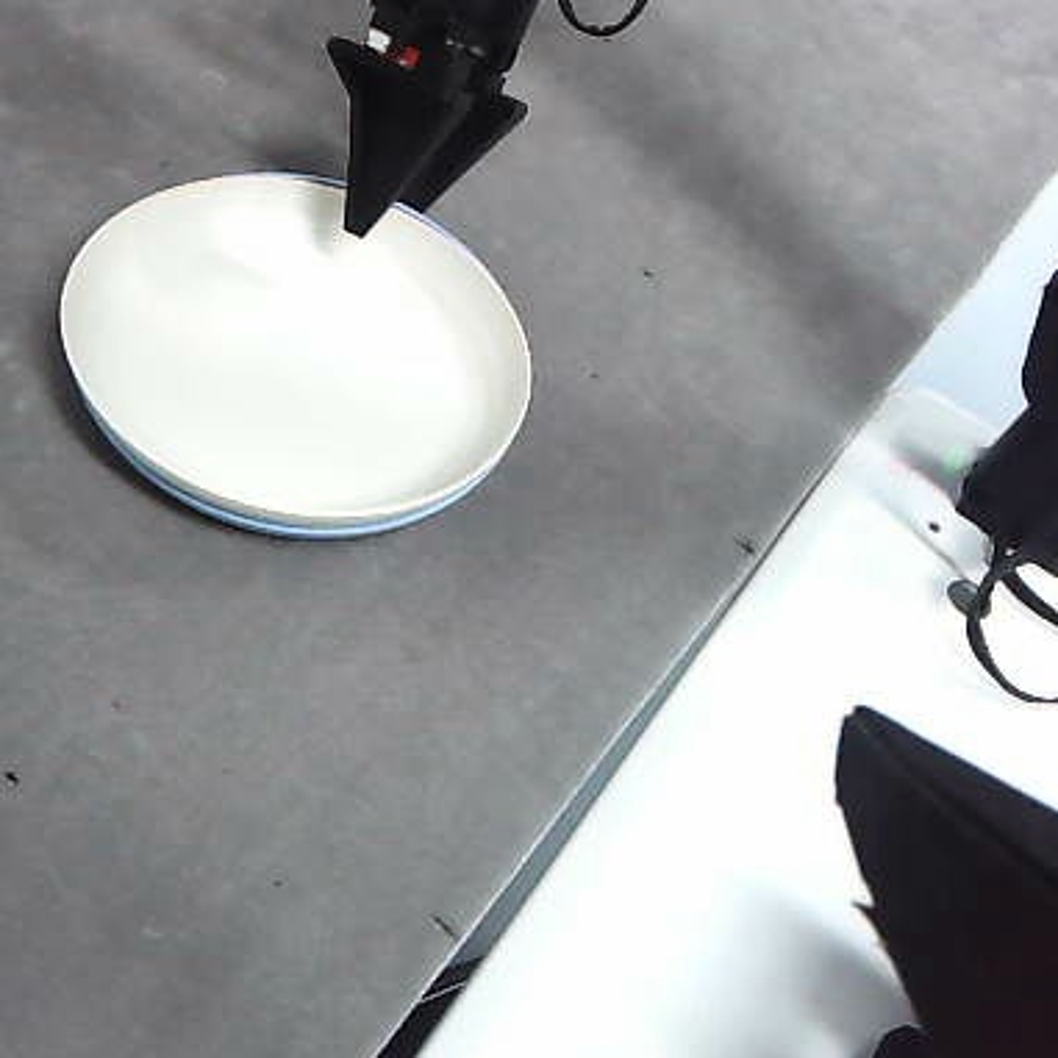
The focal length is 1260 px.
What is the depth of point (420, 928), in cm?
43.8
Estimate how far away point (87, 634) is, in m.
0.475
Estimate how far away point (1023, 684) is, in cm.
54.4
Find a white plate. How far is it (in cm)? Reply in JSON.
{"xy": [315, 381], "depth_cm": 55.2}
